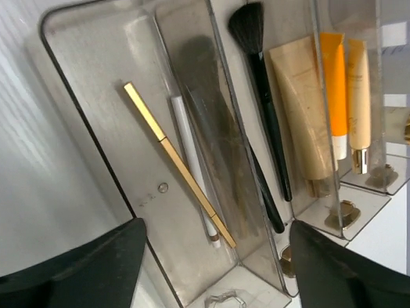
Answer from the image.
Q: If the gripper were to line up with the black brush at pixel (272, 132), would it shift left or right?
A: Right, judging by the image.
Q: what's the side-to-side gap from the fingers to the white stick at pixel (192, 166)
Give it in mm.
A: Looks like 23 millimeters to the left.
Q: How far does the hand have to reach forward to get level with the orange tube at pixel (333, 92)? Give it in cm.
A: 15.8 centimeters along the approach axis.
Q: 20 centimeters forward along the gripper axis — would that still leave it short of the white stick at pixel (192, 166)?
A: no
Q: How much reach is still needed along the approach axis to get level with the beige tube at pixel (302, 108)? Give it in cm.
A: Estimated 13.7 centimeters.
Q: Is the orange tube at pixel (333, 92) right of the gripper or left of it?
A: Right.
